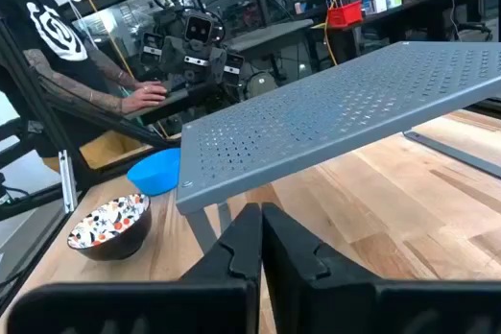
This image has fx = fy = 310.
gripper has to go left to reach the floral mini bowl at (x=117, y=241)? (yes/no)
Yes
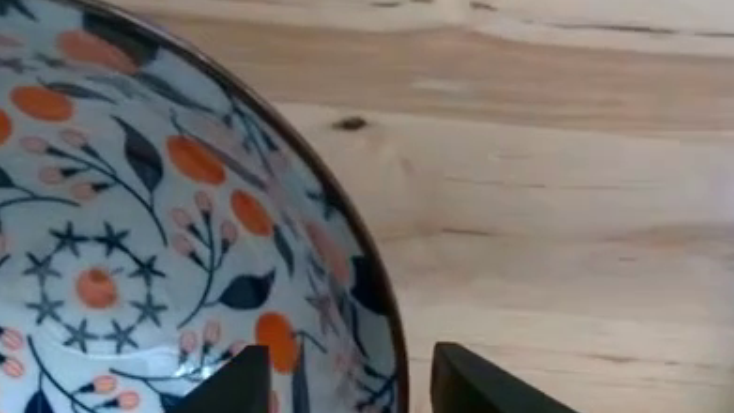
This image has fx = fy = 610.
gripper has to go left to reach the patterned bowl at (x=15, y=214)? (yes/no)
Yes
